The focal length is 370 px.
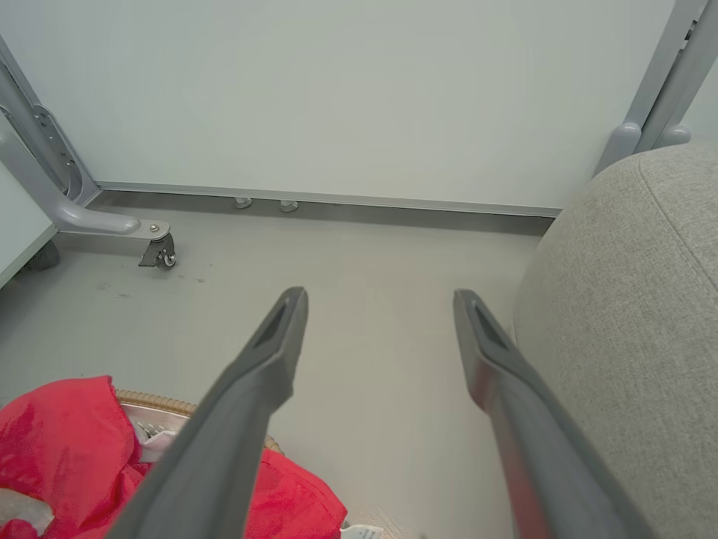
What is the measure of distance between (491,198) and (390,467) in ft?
1.475

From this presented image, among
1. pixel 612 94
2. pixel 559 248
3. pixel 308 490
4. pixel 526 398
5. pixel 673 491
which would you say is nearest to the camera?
pixel 526 398

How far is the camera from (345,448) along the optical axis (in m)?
0.452

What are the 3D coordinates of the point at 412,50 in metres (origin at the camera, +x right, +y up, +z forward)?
(0.071, 0.291, 0.482)

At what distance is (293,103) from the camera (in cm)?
56.2

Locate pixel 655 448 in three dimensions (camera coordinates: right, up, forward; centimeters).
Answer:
(15.3, -9.3, 18.2)

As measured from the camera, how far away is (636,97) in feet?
1.563

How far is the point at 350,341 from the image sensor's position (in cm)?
55.4

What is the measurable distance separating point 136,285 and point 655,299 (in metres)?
0.725

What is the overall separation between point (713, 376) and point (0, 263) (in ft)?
2.747

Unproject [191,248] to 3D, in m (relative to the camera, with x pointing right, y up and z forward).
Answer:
(-0.325, 0.040, 0.715)

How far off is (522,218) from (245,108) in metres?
0.548

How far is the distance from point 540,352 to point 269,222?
1.892 feet

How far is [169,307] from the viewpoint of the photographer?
2.028 feet

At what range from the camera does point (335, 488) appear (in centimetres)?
42.1

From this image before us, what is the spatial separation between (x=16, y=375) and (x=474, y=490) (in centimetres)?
66.9

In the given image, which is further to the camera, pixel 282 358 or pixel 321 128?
pixel 321 128

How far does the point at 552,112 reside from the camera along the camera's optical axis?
1.670ft

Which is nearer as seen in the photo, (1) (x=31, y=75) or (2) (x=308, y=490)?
(2) (x=308, y=490)

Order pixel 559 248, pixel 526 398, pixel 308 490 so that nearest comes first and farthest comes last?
1. pixel 526 398
2. pixel 308 490
3. pixel 559 248

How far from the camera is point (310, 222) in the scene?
2.458ft

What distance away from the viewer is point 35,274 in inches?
27.09

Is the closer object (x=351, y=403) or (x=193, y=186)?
(x=351, y=403)
